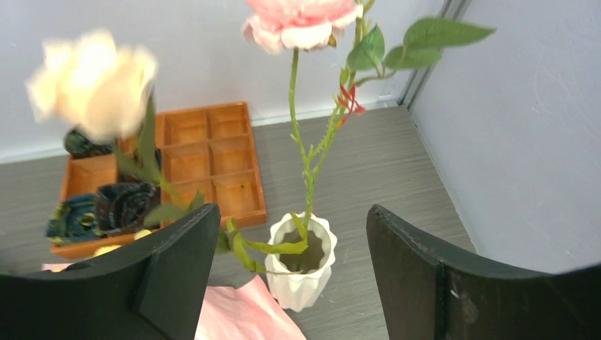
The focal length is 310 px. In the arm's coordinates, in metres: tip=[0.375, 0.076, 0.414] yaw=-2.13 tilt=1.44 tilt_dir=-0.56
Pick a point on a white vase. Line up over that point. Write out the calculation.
White vase: pixel (295, 288)
Going straight down, the gripper lands at: (291, 297)
Offset right in the image ≈ 0.004 m
Offset up in the image ≈ 0.005 m
Image right, in the arm's axes = (cos(yaw), sin(yaw)) = (cos(-2.13), sin(-2.13)) = (-0.531, -0.848)
Image up, in the arm's axes = (-sin(yaw), cos(yaw)) = (0.848, -0.531)
Move = offset right × image right + offset up × image up = 0.004 × (-0.531, -0.848) + 0.005 × (0.848, -0.531) = (0.002, -0.006) m
Target = tip + move = (0.375, 0.076) + (0.002, -0.006) = (0.377, 0.070) m
Distance to move = √(0.002² + (-0.006)²) = 0.006 m
Already lined up (within 0.02 m)? 0.006 < 0.02, so yes
